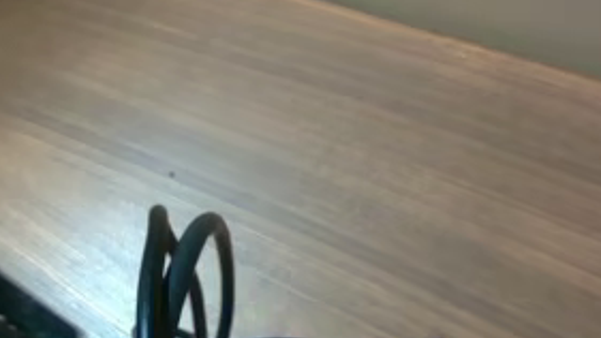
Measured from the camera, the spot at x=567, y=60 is 25.0 inches away.
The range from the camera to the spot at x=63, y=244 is 22.3 inches.
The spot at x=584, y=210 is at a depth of 21.3 inches.
